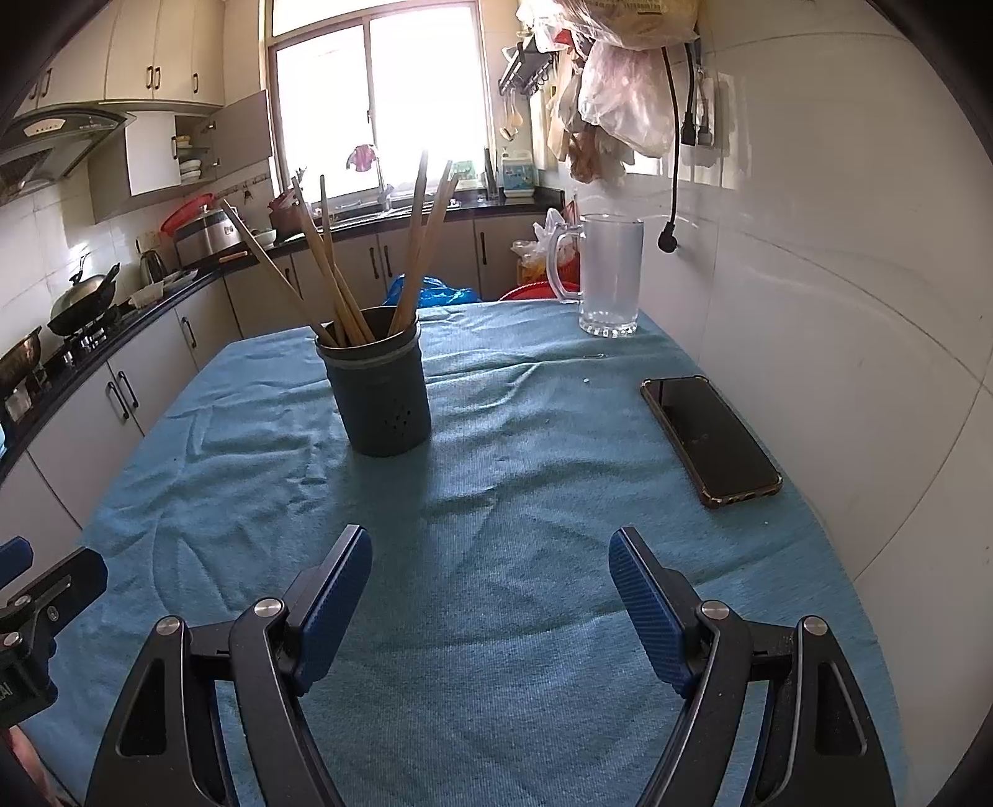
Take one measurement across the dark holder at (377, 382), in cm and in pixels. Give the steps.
Real size ≈ 7.3 cm
Edge pixels: (335, 399), (422, 367)
Apparent size = √((422 − 335)² + (399 − 367)²) = 93 px
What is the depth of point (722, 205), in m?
0.423
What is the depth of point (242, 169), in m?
1.370
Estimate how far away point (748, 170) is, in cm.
33.8
